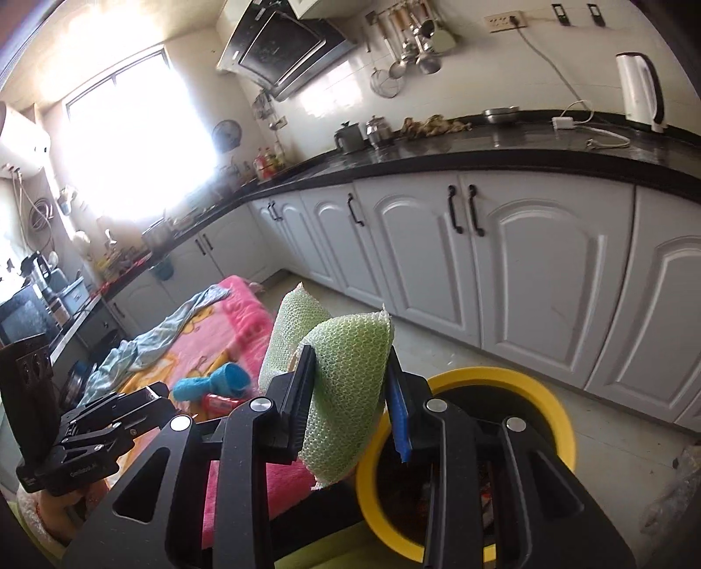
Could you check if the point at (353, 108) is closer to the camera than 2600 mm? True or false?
True
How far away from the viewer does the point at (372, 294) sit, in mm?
1207 mm
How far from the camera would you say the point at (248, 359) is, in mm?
472 mm
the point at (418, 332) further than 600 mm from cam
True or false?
True
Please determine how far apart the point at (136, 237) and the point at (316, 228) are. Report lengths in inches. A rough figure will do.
66 in
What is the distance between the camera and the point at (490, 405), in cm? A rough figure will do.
33 cm
